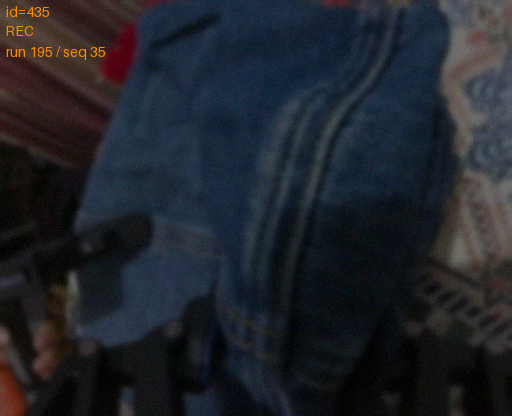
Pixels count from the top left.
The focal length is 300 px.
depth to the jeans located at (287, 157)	6.6 centimeters
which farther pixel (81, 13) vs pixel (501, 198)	pixel (81, 13)
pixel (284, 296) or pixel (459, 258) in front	pixel (284, 296)
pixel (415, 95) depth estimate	6.2 centimeters
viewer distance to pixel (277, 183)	6.6 centimeters
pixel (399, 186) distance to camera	6.1 centimeters
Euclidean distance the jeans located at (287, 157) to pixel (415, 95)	3.7 centimeters
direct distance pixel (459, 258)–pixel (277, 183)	13.6 centimeters
